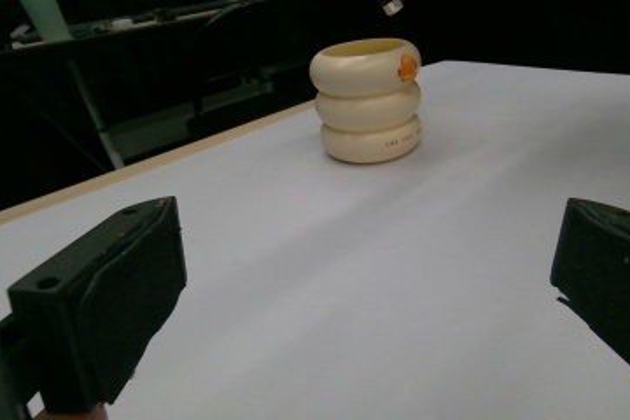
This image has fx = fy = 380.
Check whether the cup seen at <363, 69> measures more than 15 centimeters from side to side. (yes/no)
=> No.
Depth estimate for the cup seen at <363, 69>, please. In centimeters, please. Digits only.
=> 32.2
